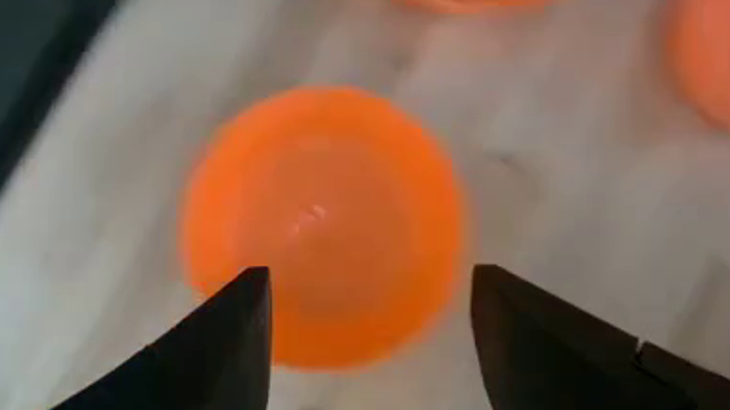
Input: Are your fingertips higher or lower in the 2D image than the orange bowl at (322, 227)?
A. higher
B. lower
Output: B. lower
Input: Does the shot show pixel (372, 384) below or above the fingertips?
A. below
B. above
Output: A. below
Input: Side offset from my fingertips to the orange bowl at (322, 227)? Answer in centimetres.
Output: 1.4 centimetres to the left
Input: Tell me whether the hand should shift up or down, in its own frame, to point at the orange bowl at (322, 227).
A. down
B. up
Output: A. down
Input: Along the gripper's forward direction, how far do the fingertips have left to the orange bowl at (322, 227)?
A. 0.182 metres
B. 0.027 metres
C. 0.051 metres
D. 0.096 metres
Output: A. 0.182 metres
